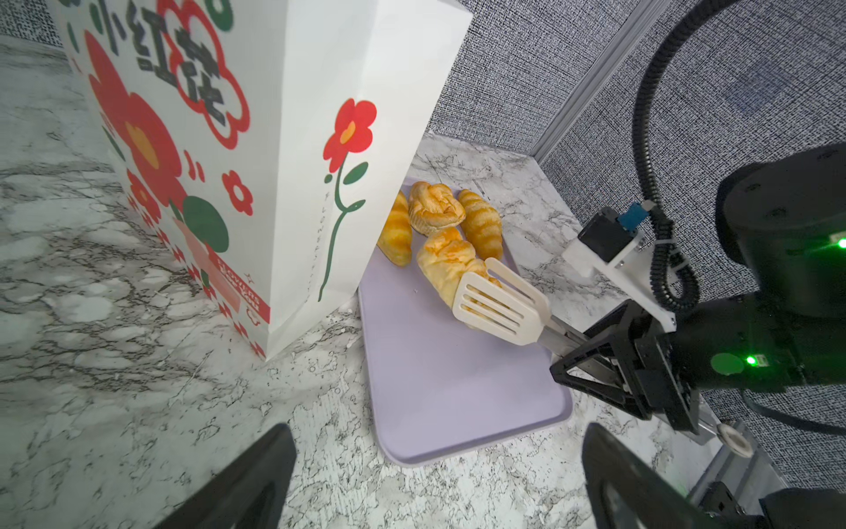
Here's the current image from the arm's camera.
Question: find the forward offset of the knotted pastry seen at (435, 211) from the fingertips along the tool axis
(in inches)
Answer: 14.0 in

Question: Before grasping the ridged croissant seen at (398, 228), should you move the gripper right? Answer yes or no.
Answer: no

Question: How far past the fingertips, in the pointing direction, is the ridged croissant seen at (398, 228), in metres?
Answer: 0.303 m

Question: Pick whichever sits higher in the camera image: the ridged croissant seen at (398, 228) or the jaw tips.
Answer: the ridged croissant seen at (398, 228)

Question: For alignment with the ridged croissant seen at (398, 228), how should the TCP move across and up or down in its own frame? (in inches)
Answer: 1.7 in left, 1.4 in down

